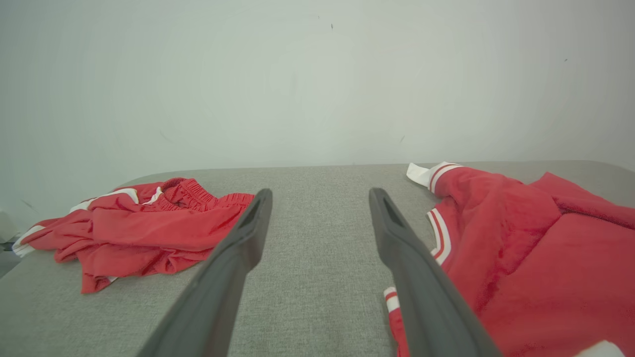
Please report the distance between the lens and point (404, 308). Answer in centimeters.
Roughly 7 cm.

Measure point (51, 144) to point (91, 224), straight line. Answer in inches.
Roughly 21 in.

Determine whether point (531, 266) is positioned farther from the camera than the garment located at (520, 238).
No.

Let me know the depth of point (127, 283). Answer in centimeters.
Roughly 23 cm.

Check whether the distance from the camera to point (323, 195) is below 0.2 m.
No.

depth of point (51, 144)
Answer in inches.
Roughly 23 in.

